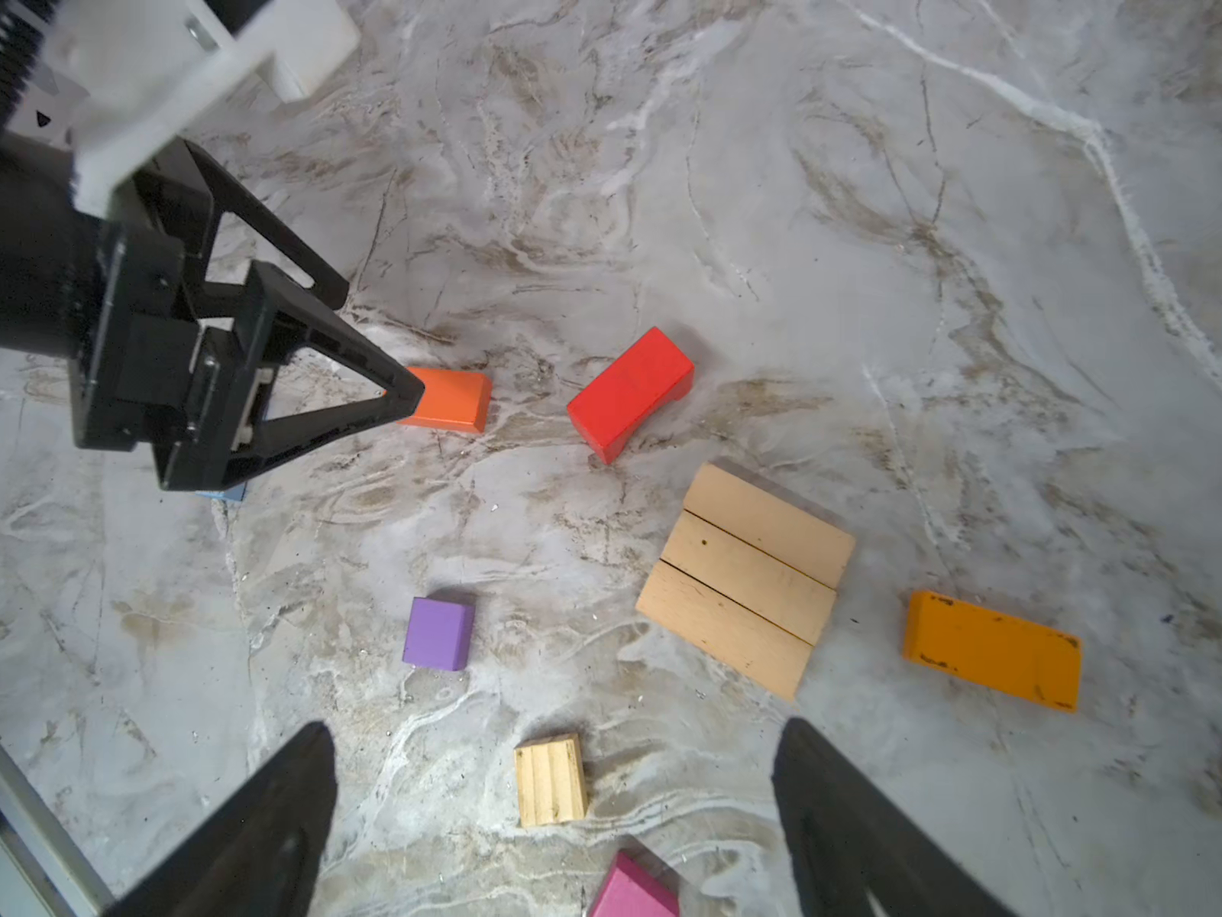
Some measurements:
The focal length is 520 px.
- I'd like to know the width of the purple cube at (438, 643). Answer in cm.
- 3.2 cm
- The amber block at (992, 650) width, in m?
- 0.029 m
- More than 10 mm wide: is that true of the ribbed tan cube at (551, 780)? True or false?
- True
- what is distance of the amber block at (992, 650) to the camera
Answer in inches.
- 8.3 in
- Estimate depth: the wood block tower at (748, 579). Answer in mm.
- 236 mm
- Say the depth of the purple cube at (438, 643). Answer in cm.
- 25.4 cm
